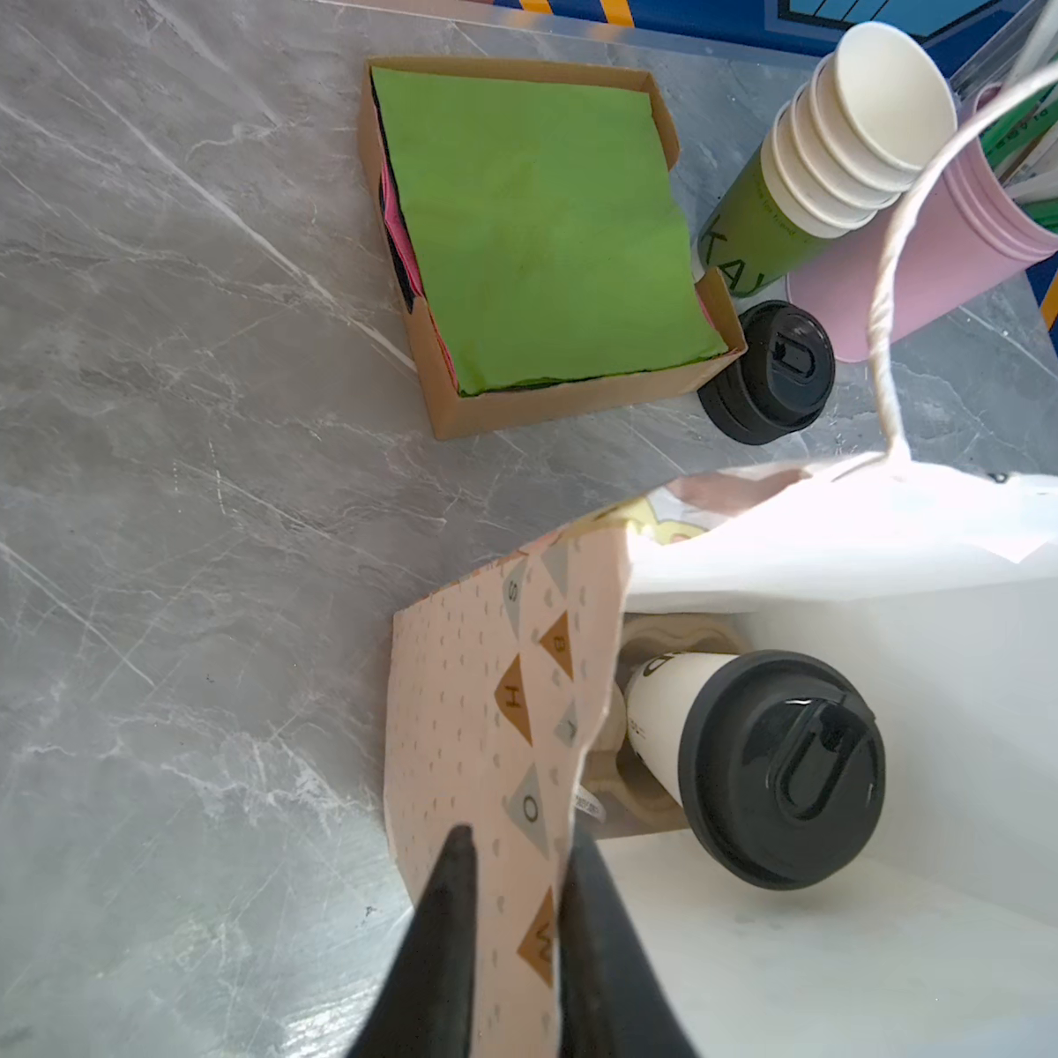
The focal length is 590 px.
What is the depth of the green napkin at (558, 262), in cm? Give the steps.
Actual size ≈ 19.5 cm
Edges: (507, 80), (590, 377)
Size in the image = √((590 - 507)² + (377 - 80)²) = 308 px
Distance = focal length · actual size / size in the image = 590 · 19.5 / 308 = 37.4 cm
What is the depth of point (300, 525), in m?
0.333
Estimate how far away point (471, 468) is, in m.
0.374
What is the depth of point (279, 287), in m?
0.361
